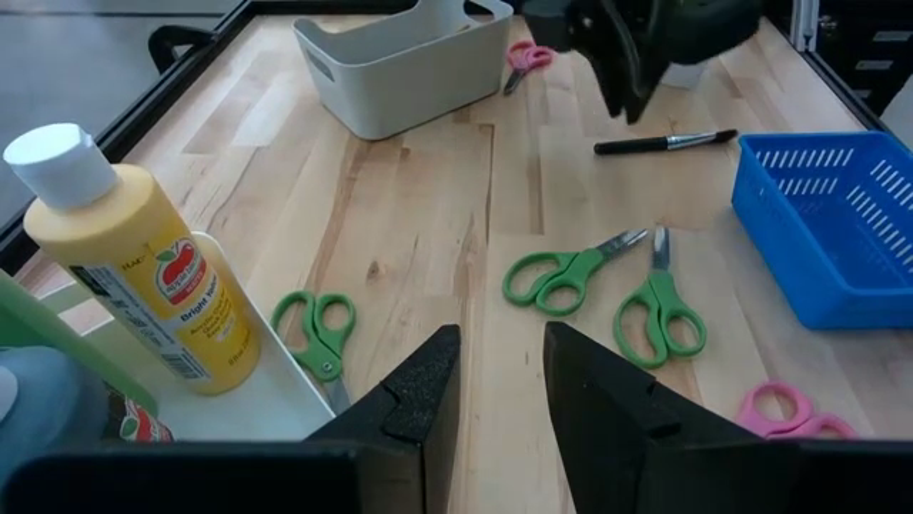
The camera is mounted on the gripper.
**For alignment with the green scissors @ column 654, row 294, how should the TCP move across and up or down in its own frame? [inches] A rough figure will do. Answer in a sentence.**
The alignment correction needed for the green scissors @ column 654, row 294 in the gripper's own frame is 5 inches to the right and 3 inches down.

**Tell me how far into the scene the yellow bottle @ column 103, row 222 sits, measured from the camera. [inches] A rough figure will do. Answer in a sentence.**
The distance from the camera to the yellow bottle comes out to 7 inches.

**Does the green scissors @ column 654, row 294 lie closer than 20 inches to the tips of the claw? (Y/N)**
Y

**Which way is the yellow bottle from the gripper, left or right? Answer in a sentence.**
To reach the yellow bottle, the hand has to go left.

